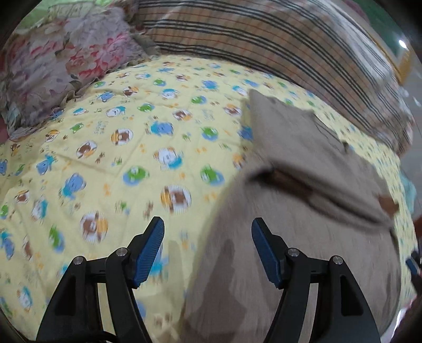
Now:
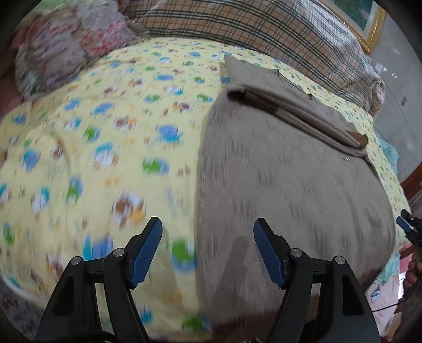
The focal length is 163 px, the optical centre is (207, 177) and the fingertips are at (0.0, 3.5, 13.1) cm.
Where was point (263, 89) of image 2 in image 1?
[298, 166]
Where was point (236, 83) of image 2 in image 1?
[262, 155]
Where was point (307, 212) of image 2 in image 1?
out of view
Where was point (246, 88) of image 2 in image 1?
[274, 166]
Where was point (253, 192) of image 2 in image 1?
out of view
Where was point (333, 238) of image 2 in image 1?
out of view
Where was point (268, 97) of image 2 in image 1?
[302, 179]
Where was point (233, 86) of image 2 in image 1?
[257, 164]
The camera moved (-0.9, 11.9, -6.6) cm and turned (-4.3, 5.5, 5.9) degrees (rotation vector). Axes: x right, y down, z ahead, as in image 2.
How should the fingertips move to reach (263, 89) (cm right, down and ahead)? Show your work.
Match in image 1: (298, 166)
Lens distortion: too large to triangulate
Estimated depth ≈ 24.3 cm
Right of the camera ≈ 9.8 cm
Down from the camera ≈ -15.3 cm
Offset = (right, down, depth) − fingertips = (9.8, -15.3, 24.3) − (0.0, 3.5, 13.1) = (9.8, -18.8, 11.2) cm
Between the fingers? no
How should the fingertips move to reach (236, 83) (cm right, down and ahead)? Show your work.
Match in image 1: (262, 155)
Lens distortion: too large to triangulate
Estimated depth ≈ 24.6 cm
Right of the camera ≈ 5.1 cm
Down from the camera ≈ -16.3 cm
Offset = (right, down, depth) − fingertips = (5.1, -16.3, 24.6) − (0.0, 3.5, 13.1) = (5.1, -19.8, 11.5) cm
Between the fingers? no
